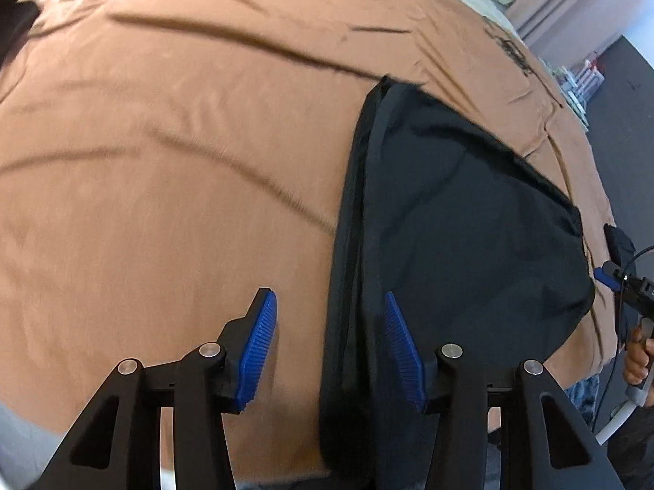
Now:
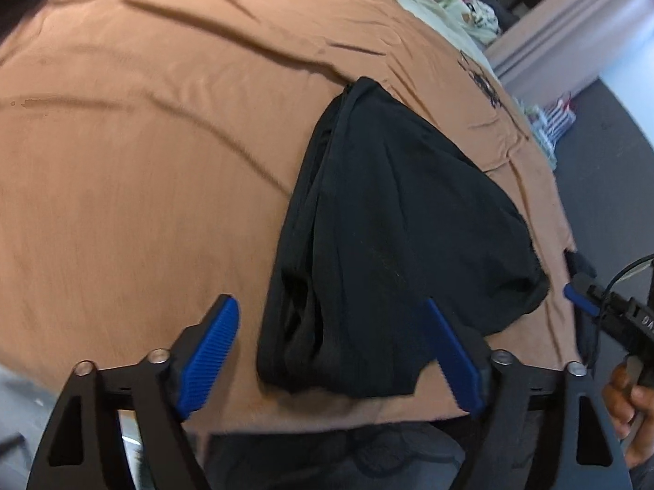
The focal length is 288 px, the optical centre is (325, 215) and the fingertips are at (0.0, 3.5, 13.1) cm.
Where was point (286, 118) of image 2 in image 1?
[317, 128]
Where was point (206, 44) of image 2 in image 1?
[212, 51]
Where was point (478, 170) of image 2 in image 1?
[520, 159]
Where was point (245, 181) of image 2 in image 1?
[280, 223]
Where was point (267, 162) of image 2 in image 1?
[303, 193]
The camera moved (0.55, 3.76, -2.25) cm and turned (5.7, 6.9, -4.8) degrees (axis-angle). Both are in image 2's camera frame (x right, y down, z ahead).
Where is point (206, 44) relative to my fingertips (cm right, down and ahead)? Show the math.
Match in image 1: (212, 51)
Lens distortion: too large to triangulate
Depth: about 21.5 cm
Right of the camera: about -11.0 cm
Down from the camera: about -15.9 cm
From the fingertips = (right, down, depth) - fingertips = (-11.0, -15.9, 21.5) - (0.0, 3.5, 13.1) = (-11.0, -19.4, 8.4) cm
If I closed now, would that point be between the fingertips? no
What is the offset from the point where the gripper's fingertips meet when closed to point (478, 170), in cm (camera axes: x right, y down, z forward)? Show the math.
Match in image 1: (520, 159)
Lens distortion: large, but it mostly cancels out here
Corrected for the turn = (520, 159) rotated by (-5.7, -6.9, 4.8) degrees = (474, 205)
Disparity in y = 205 - 170 = 35 px
Pixels from centre = 205 - 215 = -10 px
Depth = (focal length * move down - pixels from centre * move ahead) / disparity = (288 * 3.76 - (-10) * (-2.25)) / 35 = (1082.88 - 22.5) / 35 = 1060.38 / 35 = 30.3 cm
Right of the camera: about 18.1 cm
Down from the camera: about -5.3 cm
From the fingertips = (right, down, depth) - fingertips = (18.1, -5.3, 30.3) - (0.0, 3.5, 13.1) = (18.1, -8.8, 17.2) cm
If I closed now, would that point be between the fingertips? no
